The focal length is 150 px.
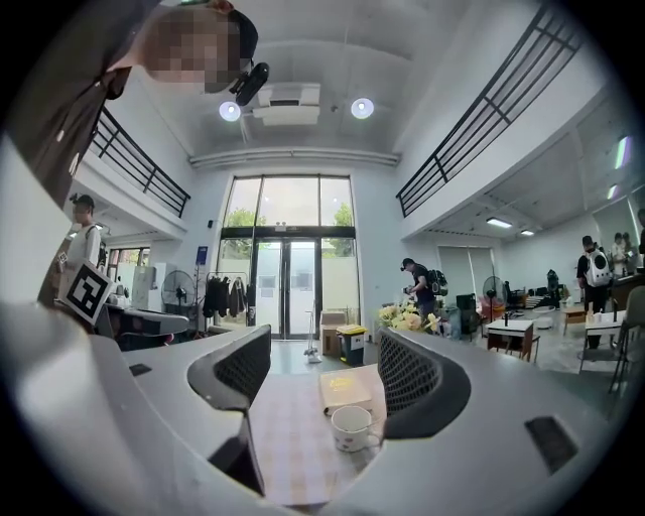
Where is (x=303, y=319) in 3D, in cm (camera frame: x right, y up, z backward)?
(-42.6, -144.7, -322.3)

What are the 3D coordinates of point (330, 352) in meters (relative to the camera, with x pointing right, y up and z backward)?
(0.121, -1.667, -2.350)

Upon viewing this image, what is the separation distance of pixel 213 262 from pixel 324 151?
12.747 ft

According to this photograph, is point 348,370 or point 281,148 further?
point 281,148

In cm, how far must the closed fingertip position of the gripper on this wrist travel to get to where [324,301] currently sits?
337.3

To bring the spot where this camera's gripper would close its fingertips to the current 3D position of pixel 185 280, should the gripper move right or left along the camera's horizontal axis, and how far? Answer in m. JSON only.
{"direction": "left", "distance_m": 2.846}

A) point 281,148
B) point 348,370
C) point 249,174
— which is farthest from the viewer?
point 249,174

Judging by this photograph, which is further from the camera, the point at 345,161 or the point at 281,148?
the point at 345,161

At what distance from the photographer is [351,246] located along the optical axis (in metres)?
3.717

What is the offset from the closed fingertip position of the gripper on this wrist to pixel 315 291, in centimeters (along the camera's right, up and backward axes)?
(-15.2, -77.4, -326.1)

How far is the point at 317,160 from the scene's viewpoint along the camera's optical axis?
3.862m

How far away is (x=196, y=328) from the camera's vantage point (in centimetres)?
247.2

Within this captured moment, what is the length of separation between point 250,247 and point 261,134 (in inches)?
133.41

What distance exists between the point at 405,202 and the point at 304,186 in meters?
2.731

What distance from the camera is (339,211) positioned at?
391.5cm

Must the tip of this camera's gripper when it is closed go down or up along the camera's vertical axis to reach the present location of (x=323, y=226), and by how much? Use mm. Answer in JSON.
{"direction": "up", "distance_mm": 762}

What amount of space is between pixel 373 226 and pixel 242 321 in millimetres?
3808

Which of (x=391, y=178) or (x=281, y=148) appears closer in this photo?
(x=281, y=148)

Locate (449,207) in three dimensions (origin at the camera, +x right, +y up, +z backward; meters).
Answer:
(2.087, 0.789, -2.015)

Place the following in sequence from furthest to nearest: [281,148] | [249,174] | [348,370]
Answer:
[249,174] → [281,148] → [348,370]

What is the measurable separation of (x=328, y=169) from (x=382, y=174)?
1586 mm

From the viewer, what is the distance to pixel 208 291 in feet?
8.765

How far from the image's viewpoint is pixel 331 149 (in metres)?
3.465

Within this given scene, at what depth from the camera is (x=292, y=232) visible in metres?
3.592

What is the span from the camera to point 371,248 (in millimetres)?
3424

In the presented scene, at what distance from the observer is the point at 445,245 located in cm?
364.2

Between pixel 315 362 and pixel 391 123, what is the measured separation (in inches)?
230.45
